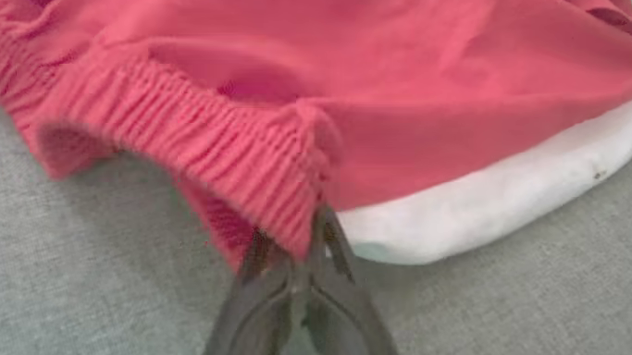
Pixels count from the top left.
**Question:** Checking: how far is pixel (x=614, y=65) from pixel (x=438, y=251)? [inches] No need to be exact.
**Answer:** 6 in

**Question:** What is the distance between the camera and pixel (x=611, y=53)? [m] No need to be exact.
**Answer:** 0.20 m

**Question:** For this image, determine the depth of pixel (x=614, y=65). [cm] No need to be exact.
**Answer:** 20 cm

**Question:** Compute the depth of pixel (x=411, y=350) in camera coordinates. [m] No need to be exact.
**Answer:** 0.11 m

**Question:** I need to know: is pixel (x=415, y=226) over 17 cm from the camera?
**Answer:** no

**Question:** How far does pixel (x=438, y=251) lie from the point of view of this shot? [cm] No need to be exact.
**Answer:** 12 cm

